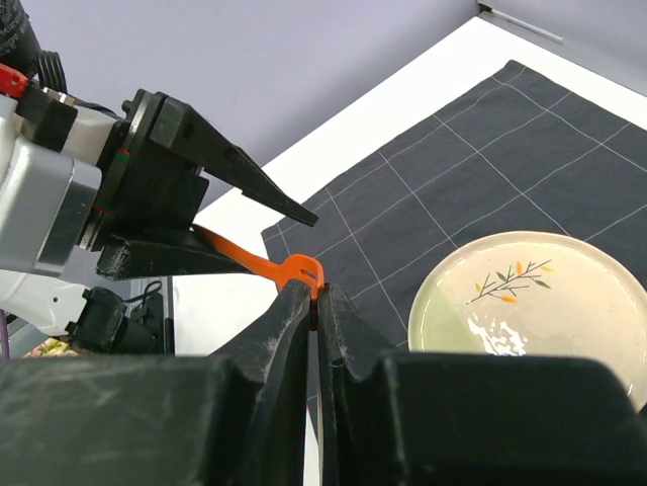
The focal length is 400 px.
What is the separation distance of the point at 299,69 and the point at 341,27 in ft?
0.325

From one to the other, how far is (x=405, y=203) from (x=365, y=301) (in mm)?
142

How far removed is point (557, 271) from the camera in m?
0.382

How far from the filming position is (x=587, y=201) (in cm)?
40.9

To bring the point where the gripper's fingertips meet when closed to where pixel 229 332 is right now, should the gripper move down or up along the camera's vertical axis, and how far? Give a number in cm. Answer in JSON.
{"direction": "down", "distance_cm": 11.4}

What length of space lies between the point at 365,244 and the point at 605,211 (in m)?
0.265

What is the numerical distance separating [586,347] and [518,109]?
32.3cm

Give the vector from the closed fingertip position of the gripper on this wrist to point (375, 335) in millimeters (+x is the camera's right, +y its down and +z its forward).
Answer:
(15, 3, -59)

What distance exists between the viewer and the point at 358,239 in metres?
0.536

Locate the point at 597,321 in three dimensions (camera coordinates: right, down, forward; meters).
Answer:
(0.241, 0.071, 0.342)

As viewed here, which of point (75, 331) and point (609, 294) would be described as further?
point (75, 331)

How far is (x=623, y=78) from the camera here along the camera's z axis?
472 mm

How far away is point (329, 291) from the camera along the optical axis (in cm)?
12.5

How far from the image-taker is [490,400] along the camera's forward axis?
3.0 cm

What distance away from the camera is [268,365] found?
7.1cm

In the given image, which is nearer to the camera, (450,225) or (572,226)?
(572,226)

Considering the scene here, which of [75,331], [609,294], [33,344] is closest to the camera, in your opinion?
[609,294]

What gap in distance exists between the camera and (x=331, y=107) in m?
0.776

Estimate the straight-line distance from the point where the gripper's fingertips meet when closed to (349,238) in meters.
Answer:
0.399

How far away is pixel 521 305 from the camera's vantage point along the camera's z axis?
1.256 ft

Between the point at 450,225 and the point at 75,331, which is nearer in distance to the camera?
the point at 450,225

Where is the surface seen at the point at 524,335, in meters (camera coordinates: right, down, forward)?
(0.189, 0.089, 0.367)

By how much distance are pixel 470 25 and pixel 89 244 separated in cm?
71.9

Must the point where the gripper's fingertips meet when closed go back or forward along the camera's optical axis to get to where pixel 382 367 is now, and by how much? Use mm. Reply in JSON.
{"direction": "back", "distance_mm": 116}

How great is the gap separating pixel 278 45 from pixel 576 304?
1.927 feet

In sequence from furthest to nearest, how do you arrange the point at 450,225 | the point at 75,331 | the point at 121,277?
the point at 75,331 > the point at 450,225 > the point at 121,277

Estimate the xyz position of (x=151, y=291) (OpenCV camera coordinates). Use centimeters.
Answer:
(-30.5, 9.2, 70.8)
